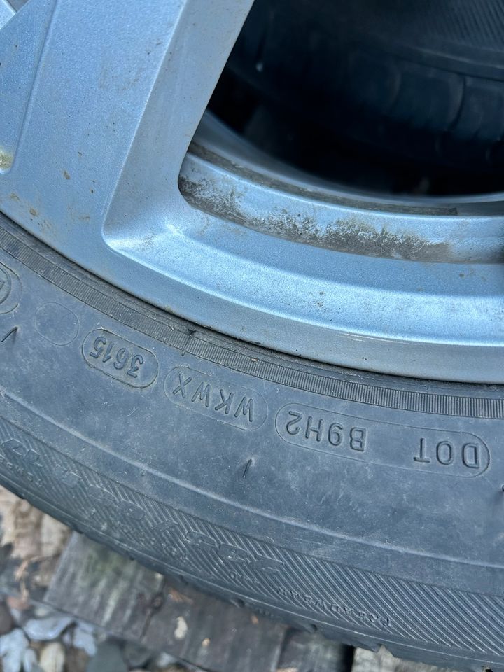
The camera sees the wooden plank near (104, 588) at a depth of 63.0 cm.
